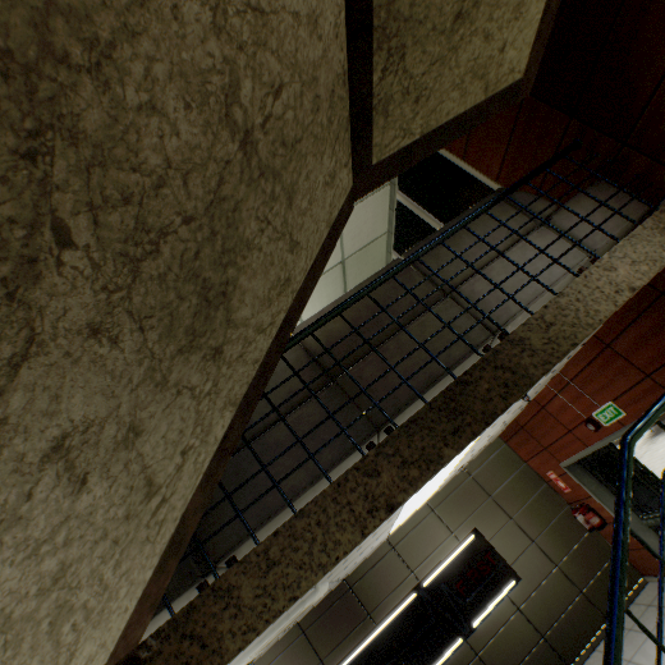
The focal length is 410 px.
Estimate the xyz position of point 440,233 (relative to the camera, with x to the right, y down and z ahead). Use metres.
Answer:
(0.88, -0.80, 3.32)

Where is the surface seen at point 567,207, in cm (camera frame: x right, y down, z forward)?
(187, -98, 322)

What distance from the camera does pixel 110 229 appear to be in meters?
1.11

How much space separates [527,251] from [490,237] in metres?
0.31

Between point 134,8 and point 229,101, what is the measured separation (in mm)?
433

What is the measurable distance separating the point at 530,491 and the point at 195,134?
8.27 meters

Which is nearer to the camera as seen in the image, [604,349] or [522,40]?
[522,40]

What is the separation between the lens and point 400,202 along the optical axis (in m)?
6.62

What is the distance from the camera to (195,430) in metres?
1.80

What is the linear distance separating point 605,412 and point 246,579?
517cm

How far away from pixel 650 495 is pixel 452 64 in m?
6.43

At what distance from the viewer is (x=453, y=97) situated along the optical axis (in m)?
3.10

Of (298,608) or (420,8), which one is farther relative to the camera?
(298,608)

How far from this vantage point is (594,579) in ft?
21.8

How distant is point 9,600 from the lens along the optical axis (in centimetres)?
112

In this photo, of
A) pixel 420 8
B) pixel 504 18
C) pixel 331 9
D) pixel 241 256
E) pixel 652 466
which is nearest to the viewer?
pixel 241 256

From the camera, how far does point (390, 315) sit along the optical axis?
2.83 meters

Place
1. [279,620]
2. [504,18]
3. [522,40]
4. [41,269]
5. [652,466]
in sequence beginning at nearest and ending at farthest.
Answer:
[41,269], [504,18], [522,40], [279,620], [652,466]

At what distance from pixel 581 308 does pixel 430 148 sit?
1768 millimetres

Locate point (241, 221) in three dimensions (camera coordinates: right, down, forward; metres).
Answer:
(-0.37, -0.45, 1.70)

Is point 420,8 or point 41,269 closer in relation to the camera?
point 41,269

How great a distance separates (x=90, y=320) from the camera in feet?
3.70

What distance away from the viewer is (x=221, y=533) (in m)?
2.28
